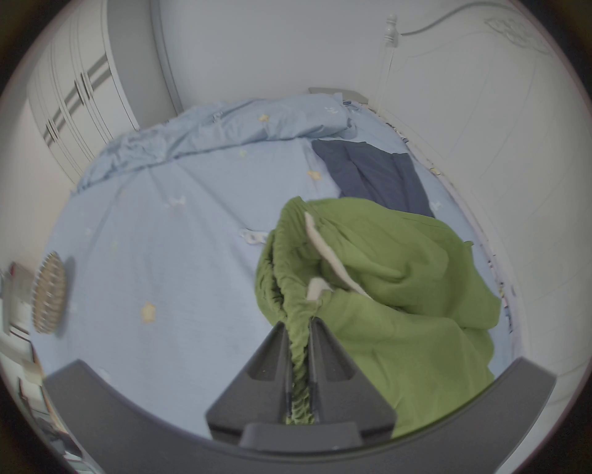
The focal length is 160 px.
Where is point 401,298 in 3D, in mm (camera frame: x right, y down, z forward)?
(124, 71, 158)

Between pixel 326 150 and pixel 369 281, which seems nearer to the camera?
pixel 369 281

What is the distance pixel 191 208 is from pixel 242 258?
0.174 metres

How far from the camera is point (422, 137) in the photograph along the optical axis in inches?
17.04

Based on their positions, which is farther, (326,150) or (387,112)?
(387,112)

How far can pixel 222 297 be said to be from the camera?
211 mm

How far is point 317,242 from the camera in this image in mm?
147

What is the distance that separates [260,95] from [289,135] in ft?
3.497

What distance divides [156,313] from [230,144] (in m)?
0.469

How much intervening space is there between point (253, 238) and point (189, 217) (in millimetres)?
152

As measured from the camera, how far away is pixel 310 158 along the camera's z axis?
0.378 meters

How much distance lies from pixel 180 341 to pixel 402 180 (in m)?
0.540

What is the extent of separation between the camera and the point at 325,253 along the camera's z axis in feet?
0.492

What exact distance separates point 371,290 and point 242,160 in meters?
0.412

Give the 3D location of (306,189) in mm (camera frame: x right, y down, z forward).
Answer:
(23, -98, 319)

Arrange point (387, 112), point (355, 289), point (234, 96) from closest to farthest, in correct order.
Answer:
point (355, 289), point (387, 112), point (234, 96)

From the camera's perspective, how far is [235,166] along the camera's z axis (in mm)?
371

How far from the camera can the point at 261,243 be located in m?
0.257

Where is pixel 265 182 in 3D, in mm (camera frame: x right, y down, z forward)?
(-64, -118, 333)

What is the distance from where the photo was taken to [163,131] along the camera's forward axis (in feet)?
1.470

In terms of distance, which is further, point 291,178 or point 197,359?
point 291,178

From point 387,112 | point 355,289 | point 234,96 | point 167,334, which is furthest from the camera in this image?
point 234,96

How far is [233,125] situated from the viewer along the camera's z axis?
1.379 feet
